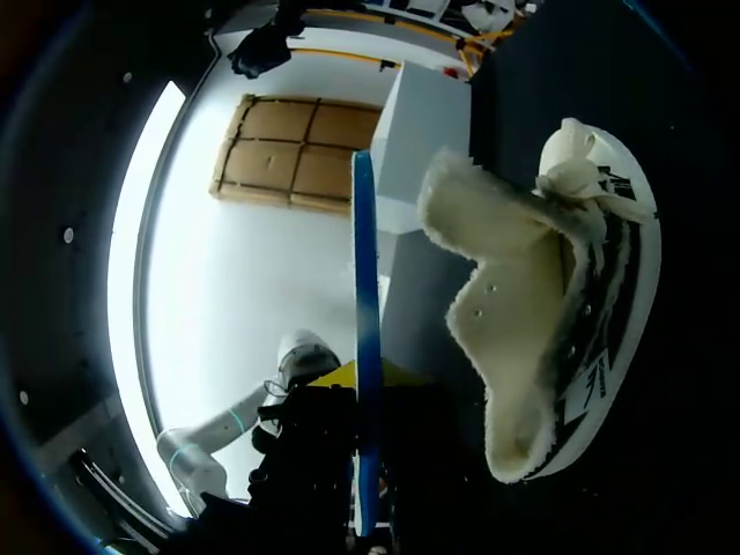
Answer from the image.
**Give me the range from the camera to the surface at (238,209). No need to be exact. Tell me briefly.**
Its depth is about 1.4 m.

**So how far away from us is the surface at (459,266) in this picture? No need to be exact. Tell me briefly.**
It's 0.3 m away.

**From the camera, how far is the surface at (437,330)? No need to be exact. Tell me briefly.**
I'd say 0.4 m.

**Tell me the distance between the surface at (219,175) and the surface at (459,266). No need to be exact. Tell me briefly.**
Around 1.6 m.

